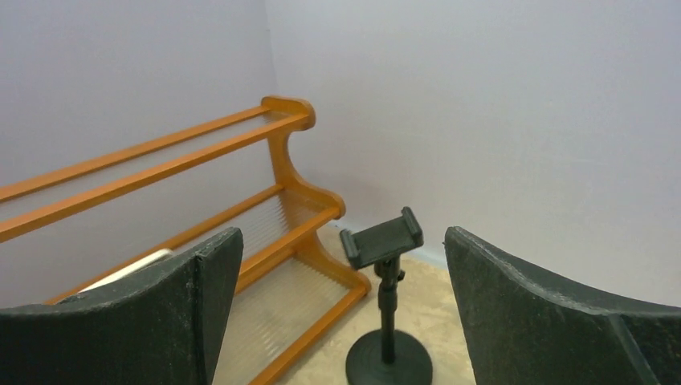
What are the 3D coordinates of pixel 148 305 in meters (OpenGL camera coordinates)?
(-0.046, -0.025, -0.080)

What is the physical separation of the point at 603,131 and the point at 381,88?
0.302 m

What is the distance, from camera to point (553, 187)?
1.533 ft

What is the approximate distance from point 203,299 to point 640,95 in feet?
1.543

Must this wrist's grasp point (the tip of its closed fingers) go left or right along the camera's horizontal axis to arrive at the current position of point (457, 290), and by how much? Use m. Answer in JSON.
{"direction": "right", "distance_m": 0.044}

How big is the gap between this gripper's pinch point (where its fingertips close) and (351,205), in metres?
0.562

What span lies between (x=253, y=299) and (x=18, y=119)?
1.233 feet

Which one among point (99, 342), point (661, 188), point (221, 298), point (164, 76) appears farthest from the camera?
point (164, 76)

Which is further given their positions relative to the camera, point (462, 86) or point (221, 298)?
point (462, 86)

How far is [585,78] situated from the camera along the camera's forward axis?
0.393m

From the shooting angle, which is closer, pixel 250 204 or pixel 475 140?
pixel 475 140

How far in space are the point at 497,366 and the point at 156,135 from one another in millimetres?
548

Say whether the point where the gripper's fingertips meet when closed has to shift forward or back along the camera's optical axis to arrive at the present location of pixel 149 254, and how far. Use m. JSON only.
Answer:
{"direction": "forward", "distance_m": 0.271}

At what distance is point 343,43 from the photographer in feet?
1.826

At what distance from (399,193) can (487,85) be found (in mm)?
238

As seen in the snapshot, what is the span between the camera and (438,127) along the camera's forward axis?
52.5cm

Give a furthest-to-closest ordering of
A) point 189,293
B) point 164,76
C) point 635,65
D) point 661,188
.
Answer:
point 164,76
point 661,188
point 635,65
point 189,293

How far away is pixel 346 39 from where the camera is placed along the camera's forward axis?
1.804 ft

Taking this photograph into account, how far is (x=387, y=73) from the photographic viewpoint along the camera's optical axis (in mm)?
532

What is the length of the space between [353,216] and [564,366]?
0.655 metres

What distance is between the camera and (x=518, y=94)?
17.35 inches

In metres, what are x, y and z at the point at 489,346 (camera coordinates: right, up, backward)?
(0.043, -0.045, -0.104)

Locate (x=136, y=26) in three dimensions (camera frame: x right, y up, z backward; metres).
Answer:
(-0.281, 0.231, -0.461)

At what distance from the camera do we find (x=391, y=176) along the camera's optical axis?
2.028 feet

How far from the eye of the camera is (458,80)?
1.560 feet

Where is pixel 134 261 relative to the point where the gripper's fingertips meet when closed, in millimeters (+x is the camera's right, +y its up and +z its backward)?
(-252, -60, -262)

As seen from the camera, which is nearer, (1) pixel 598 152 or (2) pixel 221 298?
(2) pixel 221 298
